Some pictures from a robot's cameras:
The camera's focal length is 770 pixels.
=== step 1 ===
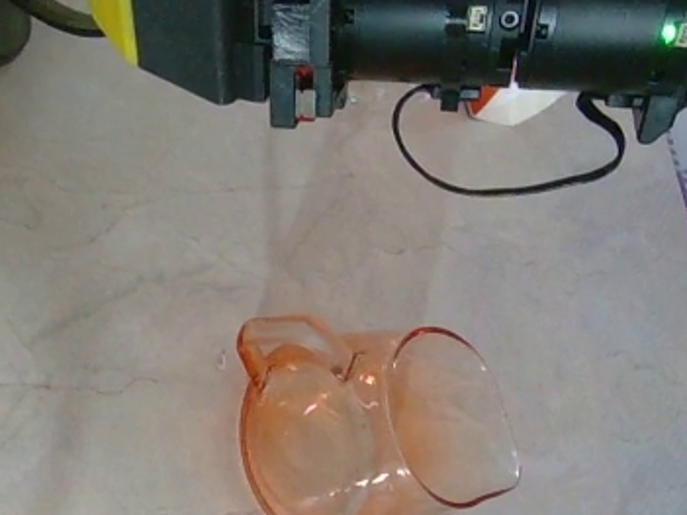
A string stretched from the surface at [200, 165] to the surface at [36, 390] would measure 14.9 cm.
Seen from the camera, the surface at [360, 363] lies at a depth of 30.4 cm.
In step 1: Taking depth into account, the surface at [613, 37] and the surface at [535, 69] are 2.2 cm apart.
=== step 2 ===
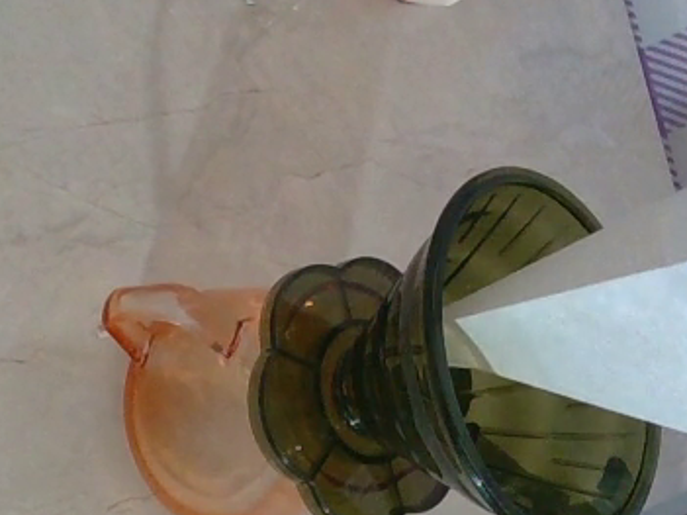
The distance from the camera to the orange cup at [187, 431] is 30.0 cm.
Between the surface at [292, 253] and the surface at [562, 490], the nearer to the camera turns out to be the surface at [562, 490].
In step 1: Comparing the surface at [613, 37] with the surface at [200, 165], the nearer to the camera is the surface at [613, 37].
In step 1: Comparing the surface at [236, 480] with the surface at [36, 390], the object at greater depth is the surface at [236, 480].
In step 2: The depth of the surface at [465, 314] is 20.7 cm.
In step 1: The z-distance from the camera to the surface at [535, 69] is 24.8 cm.
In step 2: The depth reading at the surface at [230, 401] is 30.3 cm.
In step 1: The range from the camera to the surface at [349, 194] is 45.9 cm.
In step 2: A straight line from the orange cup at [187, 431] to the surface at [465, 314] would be 14.2 cm long.
